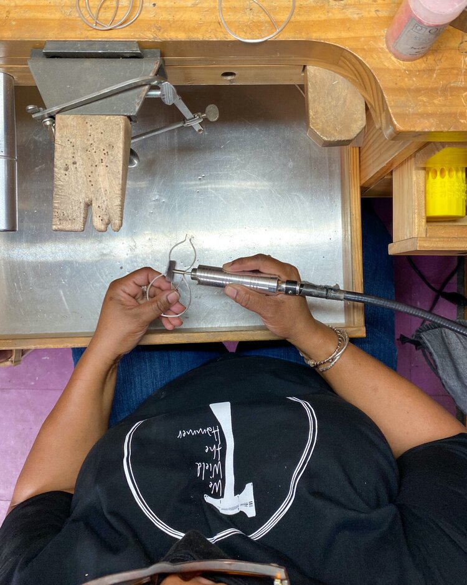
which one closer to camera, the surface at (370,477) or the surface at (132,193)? surface at (370,477)
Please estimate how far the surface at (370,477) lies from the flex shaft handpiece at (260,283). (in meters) 0.232
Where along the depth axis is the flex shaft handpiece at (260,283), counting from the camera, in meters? 0.701
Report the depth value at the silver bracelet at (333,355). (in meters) 0.764
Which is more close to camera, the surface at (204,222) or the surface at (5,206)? surface at (5,206)
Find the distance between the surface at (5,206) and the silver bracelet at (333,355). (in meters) 0.402
